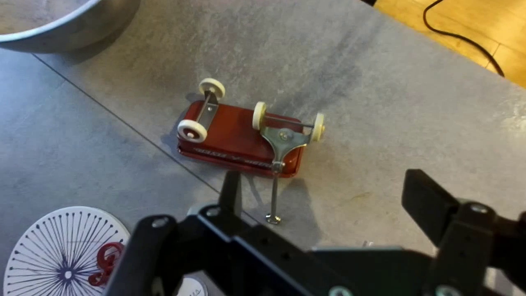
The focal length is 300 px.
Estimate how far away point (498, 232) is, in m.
0.109
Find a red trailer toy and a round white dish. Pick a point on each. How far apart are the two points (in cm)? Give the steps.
Red trailer toy: at (236, 129), depth ≈ 23.2 cm
Round white dish: at (45, 255), depth ≈ 23.3 cm
Offset across the image ≈ 17.7 cm
Depth offset = 23.3 - 23.2 = 0.1 cm
Straight-line distance = √(offset across the image² + depth offset²) = √(17.7² + 0.1²) = 17.7 cm
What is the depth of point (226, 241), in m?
0.097
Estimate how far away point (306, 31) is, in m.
0.280
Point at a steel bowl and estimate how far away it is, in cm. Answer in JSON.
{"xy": [82, 39], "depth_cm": 24.0}
